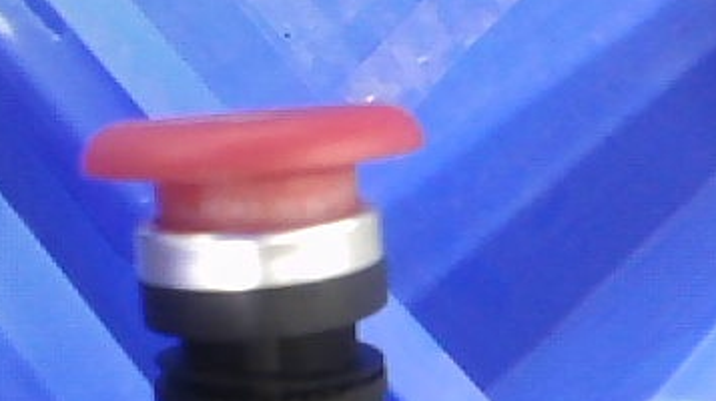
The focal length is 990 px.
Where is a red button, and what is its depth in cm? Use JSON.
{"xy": [267, 171], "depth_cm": 10.4}
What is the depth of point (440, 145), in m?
0.432
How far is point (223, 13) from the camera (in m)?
0.415
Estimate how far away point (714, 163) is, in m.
0.479
